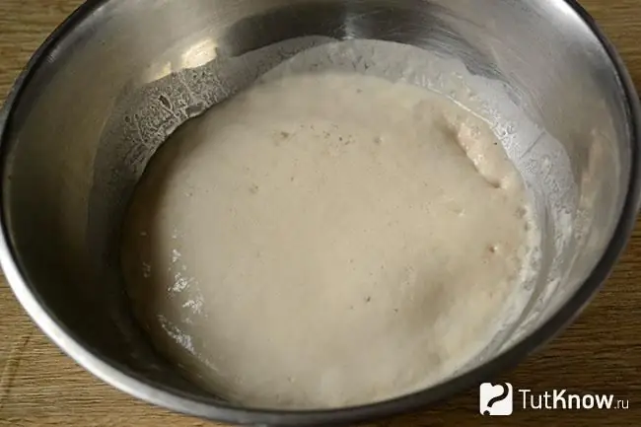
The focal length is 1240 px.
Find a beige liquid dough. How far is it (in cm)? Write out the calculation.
Location: (326, 241)
Edges: (125, 273), (528, 211)
Span in the image = sqrt((528 - 125)^2 + (273 - 211)^2) = 408 px
Physical span ≈ 16.5 cm
Depth = focal length * physical span / span in the image = 1240 * 16.5 / 408 = 50.1 cm
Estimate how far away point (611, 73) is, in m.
0.457
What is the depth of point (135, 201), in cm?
53.3
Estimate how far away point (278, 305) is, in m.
0.484
